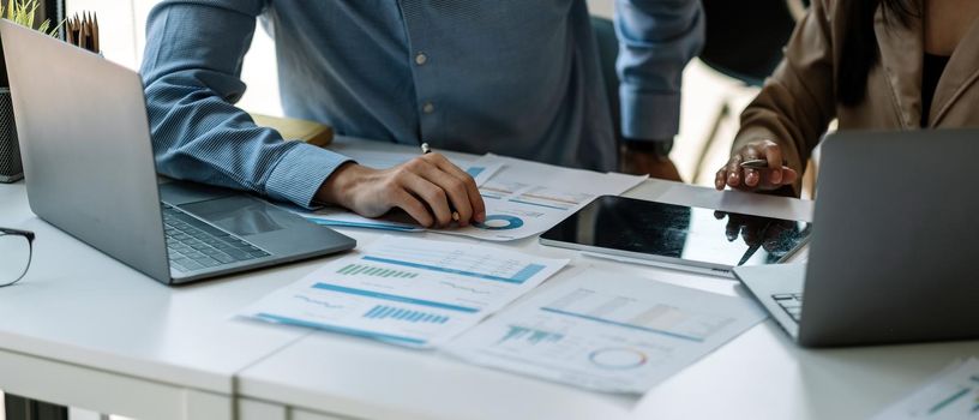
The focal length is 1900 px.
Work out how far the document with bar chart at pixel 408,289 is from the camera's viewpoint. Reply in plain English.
1.71 m or so.

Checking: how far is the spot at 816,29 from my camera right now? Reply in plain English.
2.30 m.

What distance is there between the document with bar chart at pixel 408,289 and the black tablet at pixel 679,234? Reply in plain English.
The distance is about 0.33 m.

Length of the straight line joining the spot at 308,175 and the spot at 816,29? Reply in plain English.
It comes to 0.70 m.

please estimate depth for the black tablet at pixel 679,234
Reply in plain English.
Close to 1.90 m.

